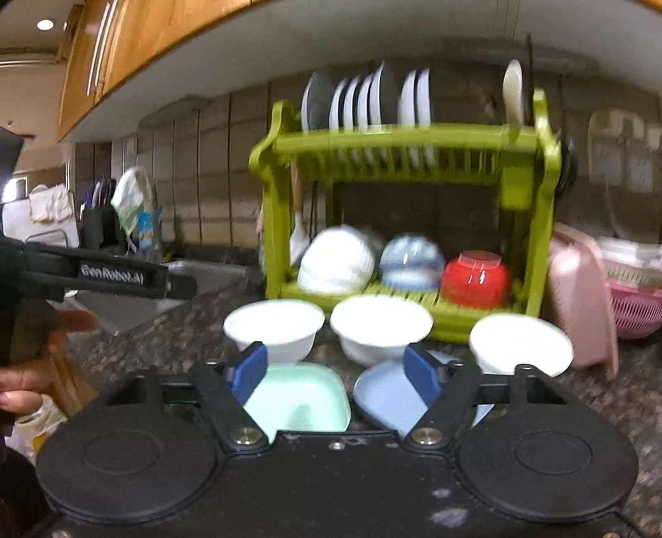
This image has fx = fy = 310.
### I'd like to know which is nearer the camera: the point at (378,232) or the point at (381,159).
the point at (381,159)

### I'd like to know which is nearer the camera: the point at (545,85) or the point at (219,157).
the point at (545,85)

### I'd like to know which is nearer the camera: the point at (336,447) or the point at (416,283).
the point at (336,447)

### what is distance between the point at (381,159) and the point at (416,283)
about 8.2 in

### How far away from the viewer does the point at (96,381) sit?
about 11.7 in

### How far does the point at (545,85) sit from the point at (96,381)?
about 38.2 in

